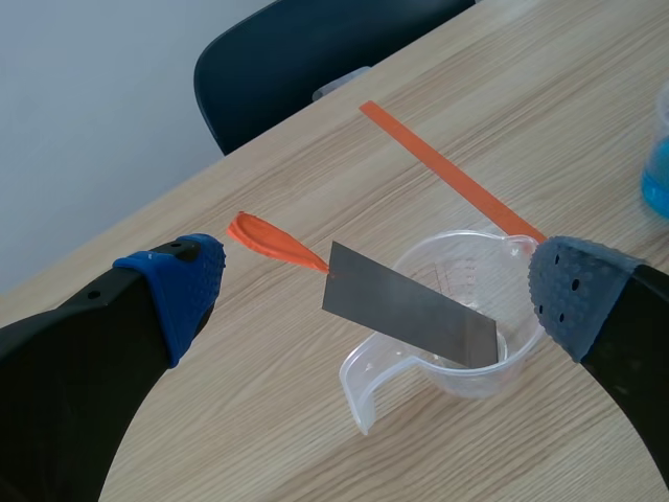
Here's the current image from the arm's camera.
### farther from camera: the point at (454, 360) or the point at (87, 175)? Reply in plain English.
Between the point at (454, 360) and the point at (87, 175), the object deeper in the scene is the point at (87, 175).

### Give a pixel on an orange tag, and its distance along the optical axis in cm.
(275, 240), 22 cm

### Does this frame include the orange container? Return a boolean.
False

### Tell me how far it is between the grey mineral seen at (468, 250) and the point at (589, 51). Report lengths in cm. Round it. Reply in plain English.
This image doesn't seem to have a grey mineral in it.

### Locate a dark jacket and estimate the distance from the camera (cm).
This image doesn't seem to have a dark jacket in it.

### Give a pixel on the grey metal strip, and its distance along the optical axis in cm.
(408, 314), 25 cm

